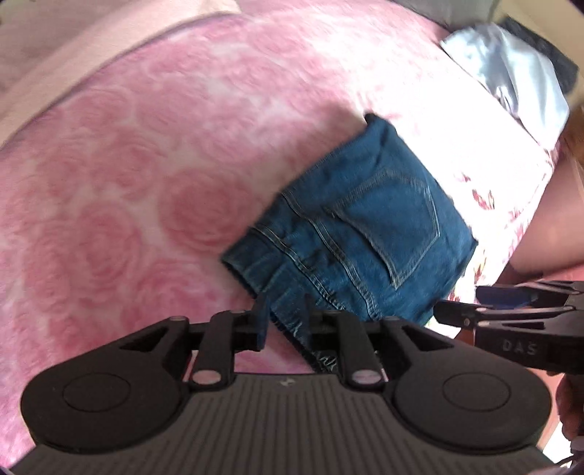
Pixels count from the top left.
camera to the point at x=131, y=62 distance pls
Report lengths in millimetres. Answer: 395mm
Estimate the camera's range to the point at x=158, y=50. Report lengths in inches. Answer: 16.3in
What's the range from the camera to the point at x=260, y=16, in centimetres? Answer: 49.4cm
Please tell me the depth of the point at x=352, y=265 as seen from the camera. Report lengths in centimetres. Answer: 27.1cm
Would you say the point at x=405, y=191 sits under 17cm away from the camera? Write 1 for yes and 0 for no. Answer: 0
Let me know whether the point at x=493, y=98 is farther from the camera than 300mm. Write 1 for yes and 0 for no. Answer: 1
